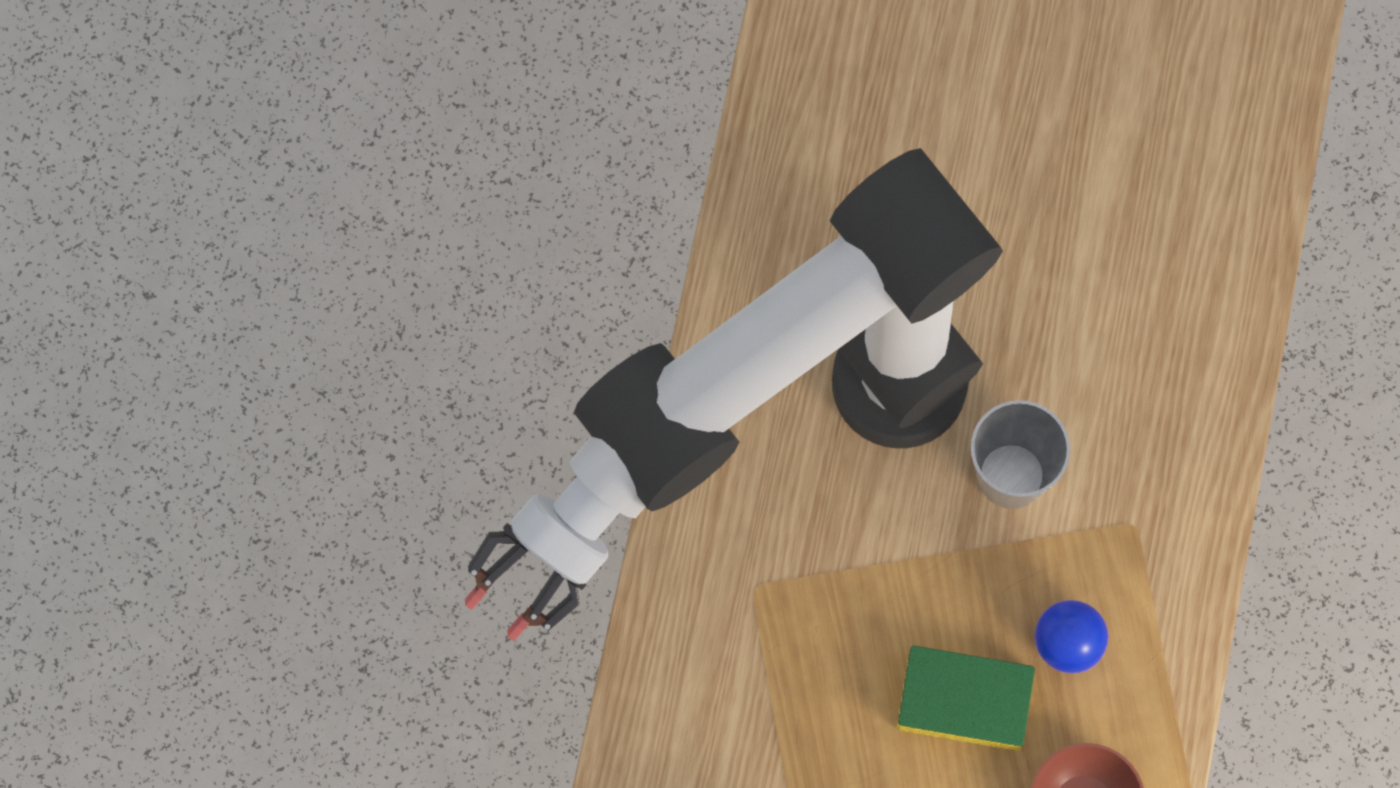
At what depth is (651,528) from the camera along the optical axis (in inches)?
134.75

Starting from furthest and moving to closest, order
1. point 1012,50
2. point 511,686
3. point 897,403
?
1. point 511,686
2. point 1012,50
3. point 897,403

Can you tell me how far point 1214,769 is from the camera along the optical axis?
13.109ft

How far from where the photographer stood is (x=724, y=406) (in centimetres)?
305.1

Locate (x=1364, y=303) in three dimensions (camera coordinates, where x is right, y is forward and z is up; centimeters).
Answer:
(74.3, 413.2, 10.1)

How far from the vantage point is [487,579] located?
3.13 meters

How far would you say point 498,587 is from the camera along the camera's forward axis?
405.0 centimetres

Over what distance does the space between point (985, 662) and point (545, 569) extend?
32.31 inches

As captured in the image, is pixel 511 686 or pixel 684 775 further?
pixel 511 686

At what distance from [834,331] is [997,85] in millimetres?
611

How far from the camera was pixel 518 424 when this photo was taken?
4.10m

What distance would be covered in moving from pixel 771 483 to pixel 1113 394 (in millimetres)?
332

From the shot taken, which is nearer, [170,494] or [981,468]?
[981,468]

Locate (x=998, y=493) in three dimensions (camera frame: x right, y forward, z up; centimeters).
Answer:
(27.0, 334.0, -9.0)

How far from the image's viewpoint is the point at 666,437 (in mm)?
3060

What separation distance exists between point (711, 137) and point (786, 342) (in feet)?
3.94

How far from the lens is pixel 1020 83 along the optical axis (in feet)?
11.60
